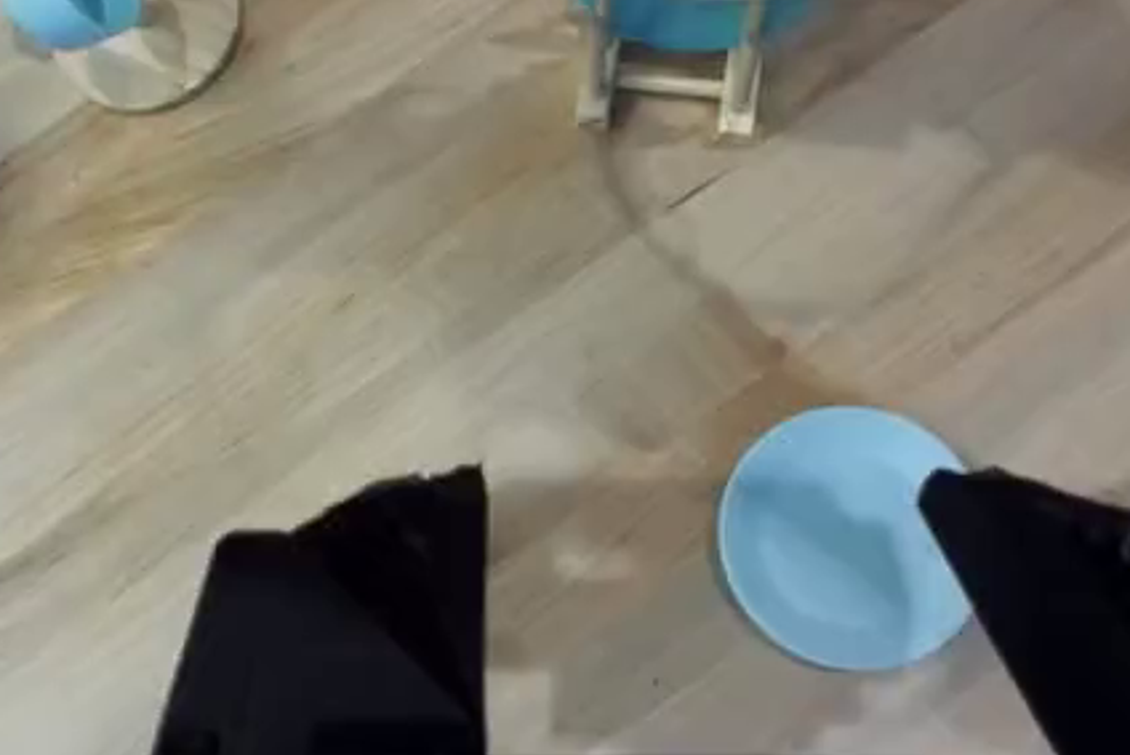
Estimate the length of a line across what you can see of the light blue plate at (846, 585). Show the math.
True size: about 11.2 cm
Edge pixels: (834, 408), (849, 667)
Size in pixels = sqrt((849 - 834)^2 + (667 - 408)^2) = 259 px
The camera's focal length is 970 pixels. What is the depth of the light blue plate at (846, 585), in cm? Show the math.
Depth = focal length * true size / size in pixels = 970 * 11.2 / 259 = 41.9 cm
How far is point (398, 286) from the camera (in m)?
0.472
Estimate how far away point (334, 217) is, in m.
0.482
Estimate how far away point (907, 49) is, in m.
0.468
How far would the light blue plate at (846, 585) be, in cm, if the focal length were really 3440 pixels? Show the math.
Depth = focal length * true size / size in pixels = 3440 * 11.2 / 259 = 148.8 cm
